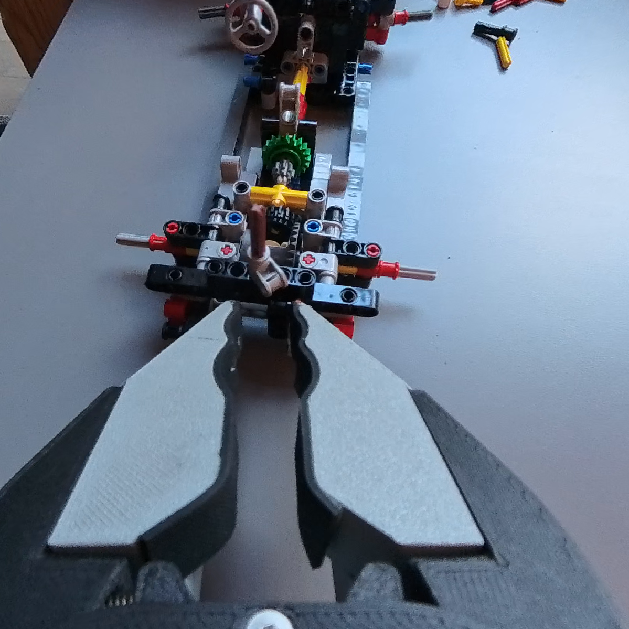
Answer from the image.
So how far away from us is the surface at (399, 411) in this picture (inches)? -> Roughly 3.6 in from the viewpoint.
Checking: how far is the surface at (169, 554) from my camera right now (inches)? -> The depth is 2.4 in.
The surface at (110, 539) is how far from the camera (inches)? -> About 2.3 in from the camera.
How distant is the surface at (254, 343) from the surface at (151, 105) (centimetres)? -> roughly 15.8 cm
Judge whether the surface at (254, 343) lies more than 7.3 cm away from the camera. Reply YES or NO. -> YES.
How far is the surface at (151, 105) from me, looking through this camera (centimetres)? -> Roughly 23.9 cm.
